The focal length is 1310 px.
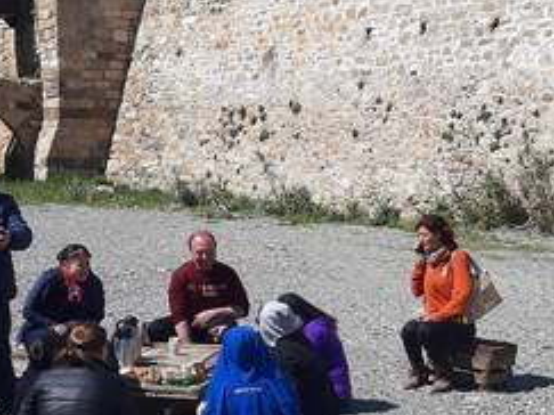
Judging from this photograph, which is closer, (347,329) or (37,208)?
(347,329)

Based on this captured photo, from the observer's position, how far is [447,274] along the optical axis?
745 cm

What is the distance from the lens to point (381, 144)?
18.2 metres

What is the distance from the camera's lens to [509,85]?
16173mm

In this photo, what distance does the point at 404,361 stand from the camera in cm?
837

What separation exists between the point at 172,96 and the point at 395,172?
6.10m

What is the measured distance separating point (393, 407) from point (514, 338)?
2137 millimetres

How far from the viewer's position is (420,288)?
7.59 metres

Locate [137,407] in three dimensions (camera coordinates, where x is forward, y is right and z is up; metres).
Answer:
(6.10, -0.64, -0.92)

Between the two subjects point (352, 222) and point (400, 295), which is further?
point (352, 222)

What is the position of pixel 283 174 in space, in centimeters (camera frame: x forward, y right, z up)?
(2012, 10, 51)

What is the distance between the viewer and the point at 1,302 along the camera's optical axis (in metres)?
6.68

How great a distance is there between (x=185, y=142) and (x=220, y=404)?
54.8 ft

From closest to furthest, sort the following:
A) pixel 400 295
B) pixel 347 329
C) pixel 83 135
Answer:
pixel 347 329 → pixel 400 295 → pixel 83 135

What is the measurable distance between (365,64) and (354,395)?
38.3 feet

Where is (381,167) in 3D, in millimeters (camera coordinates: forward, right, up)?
(18207, 1456, 557)

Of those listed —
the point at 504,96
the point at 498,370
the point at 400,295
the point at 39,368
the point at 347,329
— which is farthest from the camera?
the point at 504,96

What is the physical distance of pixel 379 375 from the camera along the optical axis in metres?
7.94

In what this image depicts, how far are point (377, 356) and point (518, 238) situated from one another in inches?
270

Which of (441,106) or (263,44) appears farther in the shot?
(263,44)

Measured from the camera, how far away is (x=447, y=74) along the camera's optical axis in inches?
675

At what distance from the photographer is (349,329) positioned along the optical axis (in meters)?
9.54

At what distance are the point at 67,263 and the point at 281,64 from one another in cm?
1375
